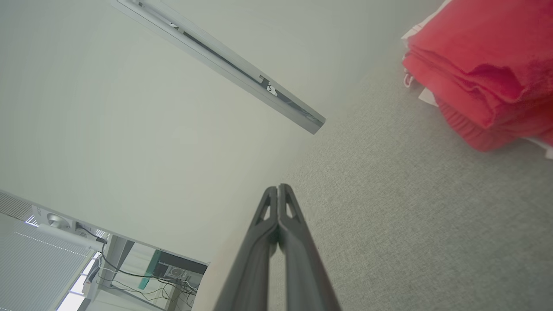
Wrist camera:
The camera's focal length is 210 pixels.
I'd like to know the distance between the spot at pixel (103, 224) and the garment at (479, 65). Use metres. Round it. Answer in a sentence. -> As the crow flies, the spot at pixel (103, 224) to the garment at (479, 65) is 1.30 m.
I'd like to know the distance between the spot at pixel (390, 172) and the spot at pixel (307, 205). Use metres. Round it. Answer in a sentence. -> As the crow flies, the spot at pixel (390, 172) to the spot at pixel (307, 205) is 0.14 m.
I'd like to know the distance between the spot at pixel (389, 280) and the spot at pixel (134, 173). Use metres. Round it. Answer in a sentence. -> As the crow flies, the spot at pixel (389, 280) to the spot at pixel (134, 173) is 0.94 m.
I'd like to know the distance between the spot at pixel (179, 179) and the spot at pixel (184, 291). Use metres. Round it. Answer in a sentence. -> As the crow flies, the spot at pixel (179, 179) to the spot at pixel (184, 291) is 1.16 m.
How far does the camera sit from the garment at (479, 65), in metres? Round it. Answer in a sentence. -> Relative to the camera, the garment at (479, 65) sits at a depth of 0.13 m.
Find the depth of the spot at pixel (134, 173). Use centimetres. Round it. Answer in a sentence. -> From the viewpoint of this photo, the spot at pixel (134, 173) is 84 cm away.
